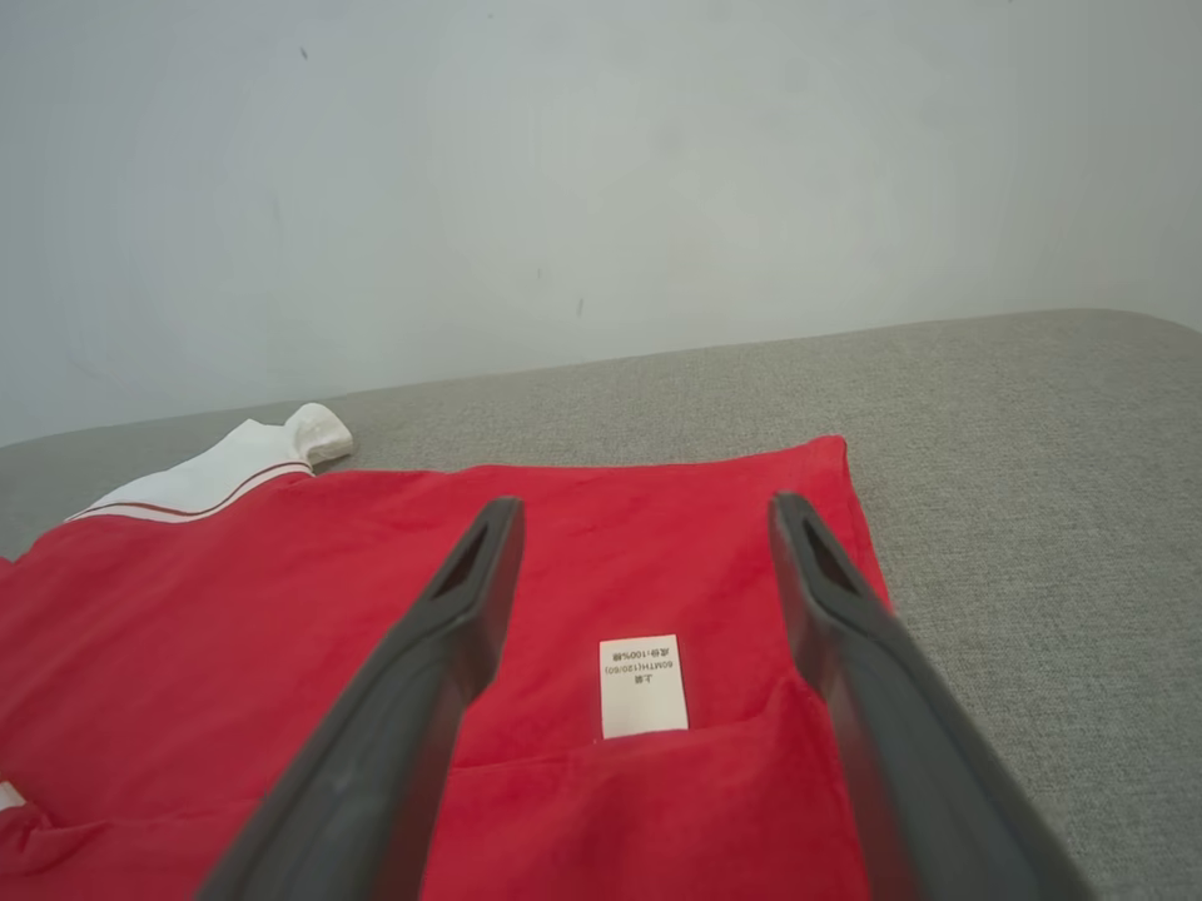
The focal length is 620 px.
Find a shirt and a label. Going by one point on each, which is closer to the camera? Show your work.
Shirt: pixel (303, 587), depth ≈ 26.0 cm
Label: pixel (644, 688), depth ≈ 19.5 cm
Comparison: 19.5 < 26.0
Closer: label
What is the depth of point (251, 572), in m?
0.27
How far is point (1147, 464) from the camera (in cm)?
26.2
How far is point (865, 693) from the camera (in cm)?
6.7
